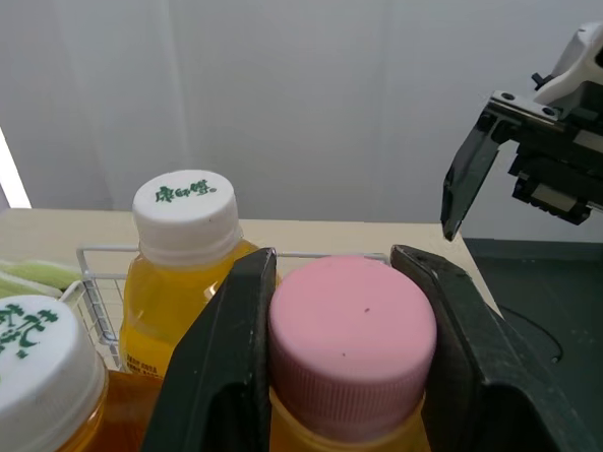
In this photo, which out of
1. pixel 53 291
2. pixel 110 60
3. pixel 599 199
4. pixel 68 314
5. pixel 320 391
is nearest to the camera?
pixel 320 391

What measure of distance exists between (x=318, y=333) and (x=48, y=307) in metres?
0.07

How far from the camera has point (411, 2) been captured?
0.86 meters

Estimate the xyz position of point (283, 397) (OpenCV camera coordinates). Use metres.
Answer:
(-0.003, 0.031, 0.073)

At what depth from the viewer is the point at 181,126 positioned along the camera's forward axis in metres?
0.92

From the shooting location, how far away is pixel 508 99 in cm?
17.9

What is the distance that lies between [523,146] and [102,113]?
85.9 cm

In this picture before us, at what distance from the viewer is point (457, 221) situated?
181 mm

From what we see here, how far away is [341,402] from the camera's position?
0.07 metres

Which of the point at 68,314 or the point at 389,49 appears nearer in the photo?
the point at 68,314

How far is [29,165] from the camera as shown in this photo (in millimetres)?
852

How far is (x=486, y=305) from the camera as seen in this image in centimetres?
6.9

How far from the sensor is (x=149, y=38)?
0.82 m

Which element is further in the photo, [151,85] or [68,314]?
[151,85]

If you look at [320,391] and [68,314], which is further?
[68,314]

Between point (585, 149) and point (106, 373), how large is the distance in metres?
0.20

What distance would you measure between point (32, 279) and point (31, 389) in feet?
1.46

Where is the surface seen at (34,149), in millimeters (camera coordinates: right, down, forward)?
(-573, -164, 841)

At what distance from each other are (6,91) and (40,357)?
95.5 cm

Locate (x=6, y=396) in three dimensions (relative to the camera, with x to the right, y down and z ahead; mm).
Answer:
(-56, 32, 75)

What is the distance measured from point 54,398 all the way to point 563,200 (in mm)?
203

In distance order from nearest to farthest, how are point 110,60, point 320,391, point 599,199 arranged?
point 320,391 < point 599,199 < point 110,60

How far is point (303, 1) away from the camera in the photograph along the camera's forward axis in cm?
83.1
